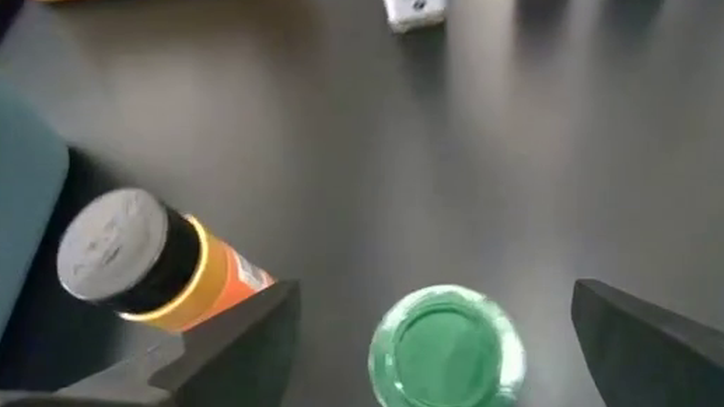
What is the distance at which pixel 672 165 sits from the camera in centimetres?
24.8

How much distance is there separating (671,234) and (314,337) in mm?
203

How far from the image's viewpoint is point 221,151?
1.081 ft

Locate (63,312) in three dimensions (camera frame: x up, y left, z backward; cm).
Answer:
(-7.0, 18.9, -29.9)

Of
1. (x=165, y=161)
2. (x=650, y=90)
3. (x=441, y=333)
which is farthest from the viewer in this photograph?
(x=165, y=161)

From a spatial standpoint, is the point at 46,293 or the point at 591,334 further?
the point at 46,293

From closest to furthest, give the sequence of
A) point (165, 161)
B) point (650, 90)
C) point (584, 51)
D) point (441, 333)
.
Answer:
1. point (441, 333)
2. point (650, 90)
3. point (584, 51)
4. point (165, 161)

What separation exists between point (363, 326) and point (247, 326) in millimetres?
177

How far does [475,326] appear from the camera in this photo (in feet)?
0.43

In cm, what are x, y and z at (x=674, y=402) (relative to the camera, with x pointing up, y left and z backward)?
(-3.3, -5.1, -6.9)

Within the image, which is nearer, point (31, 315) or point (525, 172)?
point (525, 172)

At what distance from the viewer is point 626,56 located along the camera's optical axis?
289 millimetres

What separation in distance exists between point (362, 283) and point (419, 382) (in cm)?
13.4

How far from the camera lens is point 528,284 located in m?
0.24

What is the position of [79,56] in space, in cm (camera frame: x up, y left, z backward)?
(12.7, 24.4, -41.4)

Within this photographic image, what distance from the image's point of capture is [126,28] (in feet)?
1.37

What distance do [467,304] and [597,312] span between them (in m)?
0.05

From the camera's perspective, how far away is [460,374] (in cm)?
12.5

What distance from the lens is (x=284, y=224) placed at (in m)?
0.29

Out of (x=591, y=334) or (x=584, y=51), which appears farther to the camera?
(x=584, y=51)

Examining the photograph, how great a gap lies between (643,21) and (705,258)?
0.567ft

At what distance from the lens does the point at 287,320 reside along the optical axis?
97 millimetres

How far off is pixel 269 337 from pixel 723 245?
0.814 ft
